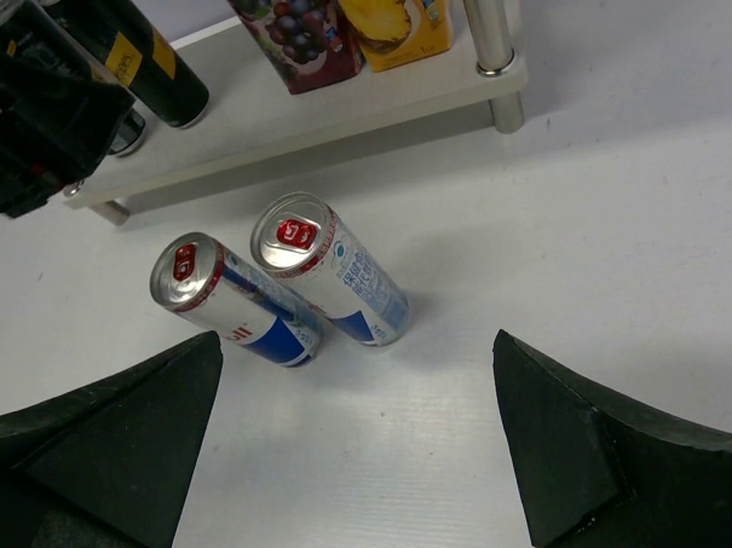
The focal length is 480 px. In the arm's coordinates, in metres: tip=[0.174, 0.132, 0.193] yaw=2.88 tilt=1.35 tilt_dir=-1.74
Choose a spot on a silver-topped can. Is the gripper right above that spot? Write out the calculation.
Silver-topped can: at (304, 247)
Where the gripper would land: (484, 435)
Gap right in the picture ~ -0.062 m
Gap up in the picture ~ 0.084 m
Picture right, in the arm's axes = (cos(yaw), sin(yaw)) = (cos(2.88), sin(2.88)) = (-0.966, 0.259)
Picture up, in the arm's axes = (-sin(yaw), cos(yaw)) = (-0.259, -0.966)
Move = gap right * picture right + gap up * picture up = -0.062 * (-0.966, 0.259) + 0.084 * (-0.259, -0.966) = (0.038, -0.097) m
Goal = tip + move = (0.174, 0.132) + (0.038, -0.097) = (0.212, 0.035) m
Length of the move = sqrt(0.038**2 + (-0.097)**2) = 0.104 m
Lined up (within 0.02 m)? 0.104 >= 0.02, so no
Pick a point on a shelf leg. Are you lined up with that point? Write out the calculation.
Shelf leg: at (486, 17)
Where the gripper would land: (484, 435)
Gap right in the picture ~ 0.049 m
Gap up in the picture ~ 0.247 m
Picture right, in the arm's axes = (cos(yaw), sin(yaw)) = (cos(2.88), sin(2.88)) = (-0.966, 0.259)
Picture up, in the arm's axes = (-sin(yaw), cos(yaw)) = (-0.259, -0.966)
Move = gap right * picture right + gap up * picture up = 0.049 * (-0.966, 0.259) + 0.247 * (-0.259, -0.966) = (-0.111, -0.226) m
Goal = tip + move = (0.174, 0.132) + (-0.111, -0.226) = (0.063, -0.094) m
Length of the move = sqrt((-0.111)**2 + (-0.226)**2) = 0.252 m
Lined up (within 0.02 m)? 0.252 >= 0.02, so no
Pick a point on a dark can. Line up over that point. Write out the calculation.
Dark can: at (113, 30)
Where the gripper would land: (484, 435)
Gap right in the picture ~ -0.234 m
Gap up in the picture ~ 0.307 m
Picture right, in the arm's axes = (cos(yaw), sin(yaw)) = (cos(2.88), sin(2.88)) = (-0.966, 0.259)
Picture up, in the arm's axes = (-sin(yaw), cos(yaw)) = (-0.259, -0.966)
Move = gap right * picture right + gap up * picture up = -0.234 * (-0.966, 0.259) + 0.307 * (-0.259, -0.966) = (0.147, -0.357) m
Goal = tip + move = (0.174, 0.132) + (0.147, -0.357) = (0.321, -0.225) m
Length of the move = sqrt(0.147**2 + (-0.357)**2) = 0.386 m
Already lined up (within 0.02 m)? 0.386 >= 0.02, so no
